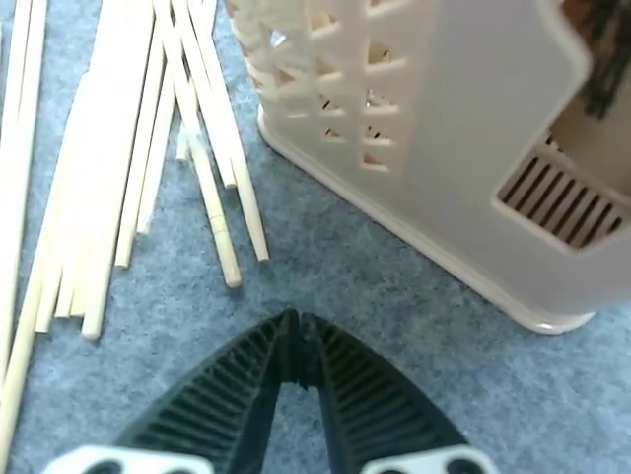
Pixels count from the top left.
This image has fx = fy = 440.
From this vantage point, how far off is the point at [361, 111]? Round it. Estimated at 0.11 m.
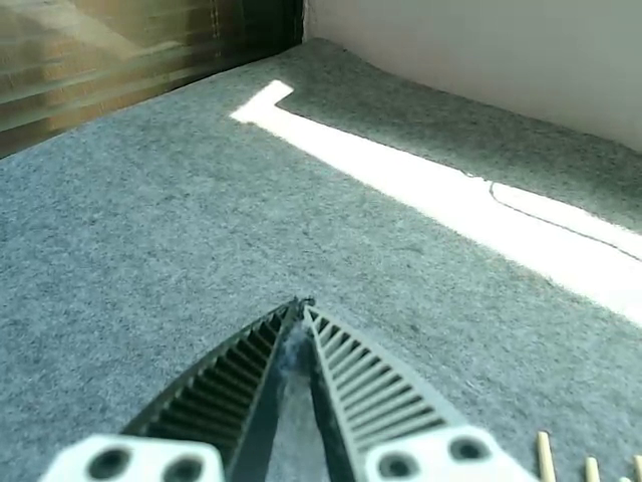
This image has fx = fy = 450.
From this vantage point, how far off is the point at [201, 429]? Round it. Estimated at 0.09 m.
